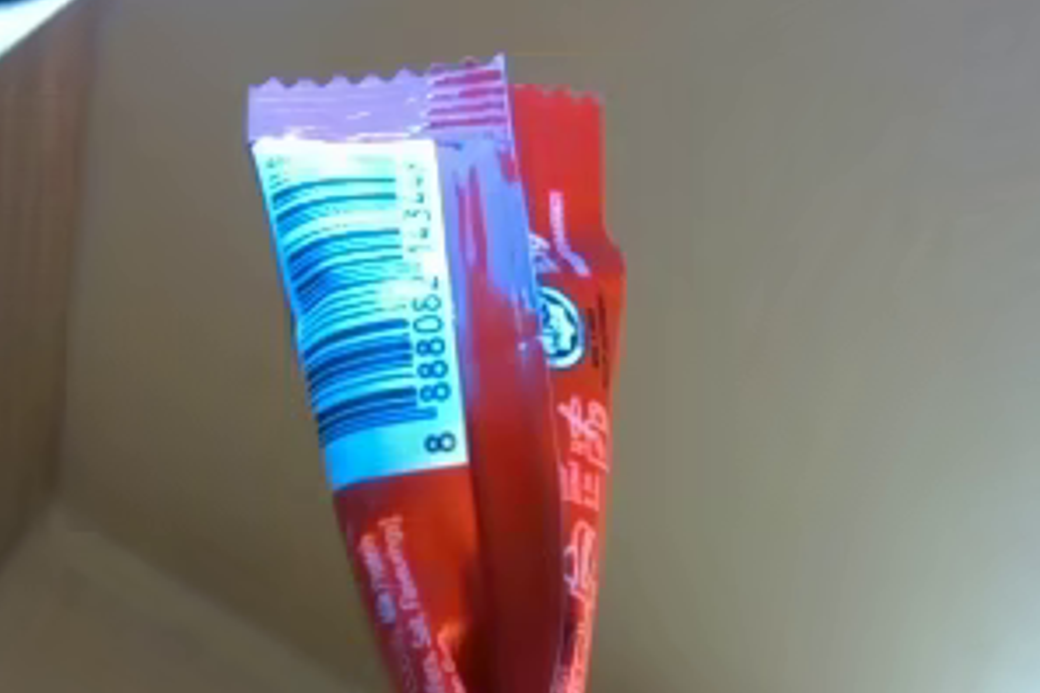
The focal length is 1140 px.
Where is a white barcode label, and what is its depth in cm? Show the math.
Position in the image: (355, 204)
Endpoints: (344, 146), (408, 469)
Size in the image = √((408 - 344)² + (469 - 146)²) = 329 px
True size ≈ 2.9 cm
Distance = focal length × true size / size in the image = 1140 × 2.9 / 329 = 10.0 cm
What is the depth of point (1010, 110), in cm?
21.3
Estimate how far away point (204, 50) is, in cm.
29.9
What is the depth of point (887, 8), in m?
0.207
